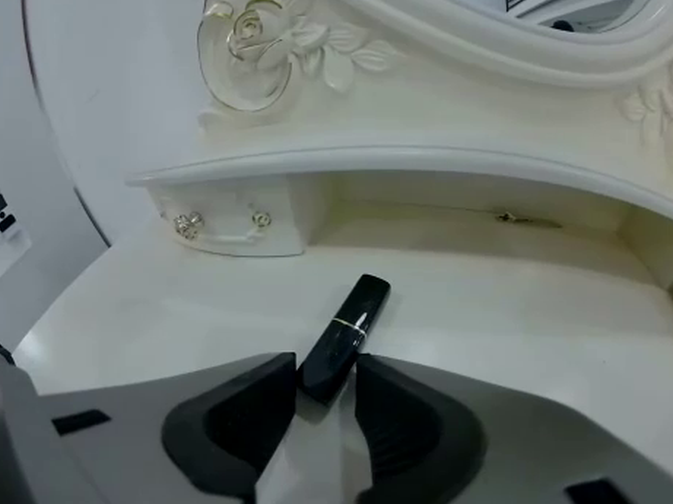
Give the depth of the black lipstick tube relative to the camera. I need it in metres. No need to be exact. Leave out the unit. 0.12
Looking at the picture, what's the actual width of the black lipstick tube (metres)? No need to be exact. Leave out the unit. 0.02
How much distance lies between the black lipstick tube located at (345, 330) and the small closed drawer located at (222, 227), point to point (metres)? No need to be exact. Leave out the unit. 0.13
